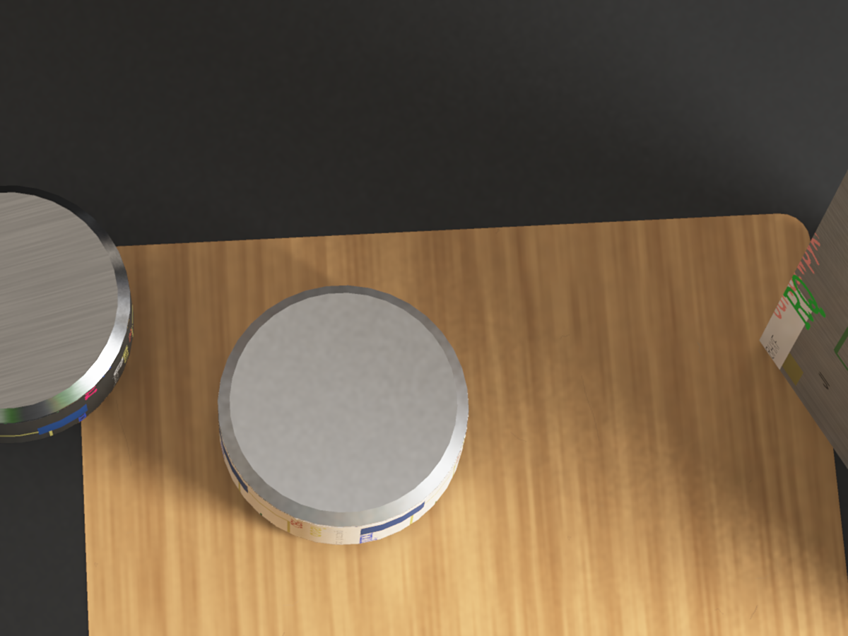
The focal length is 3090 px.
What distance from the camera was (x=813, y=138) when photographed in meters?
1.116

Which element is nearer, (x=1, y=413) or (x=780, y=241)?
(x=1, y=413)

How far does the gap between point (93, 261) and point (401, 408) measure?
0.383ft

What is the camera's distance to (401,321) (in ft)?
3.449

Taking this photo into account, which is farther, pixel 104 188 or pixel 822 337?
pixel 104 188

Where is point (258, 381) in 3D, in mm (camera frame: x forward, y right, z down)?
(1043, -56, 21)

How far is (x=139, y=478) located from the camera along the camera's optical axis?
1.067 m

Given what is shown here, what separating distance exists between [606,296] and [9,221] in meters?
0.212

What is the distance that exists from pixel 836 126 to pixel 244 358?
237 mm

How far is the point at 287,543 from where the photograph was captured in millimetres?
1063

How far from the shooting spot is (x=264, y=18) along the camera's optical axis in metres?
1.120

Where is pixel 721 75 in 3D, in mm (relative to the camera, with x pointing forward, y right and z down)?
(1121, 108, -88)

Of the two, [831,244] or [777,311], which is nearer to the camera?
[831,244]

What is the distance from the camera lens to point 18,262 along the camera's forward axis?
1.051m

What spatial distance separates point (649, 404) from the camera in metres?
1.083

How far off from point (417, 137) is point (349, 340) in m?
0.097

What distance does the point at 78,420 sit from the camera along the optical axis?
1064mm
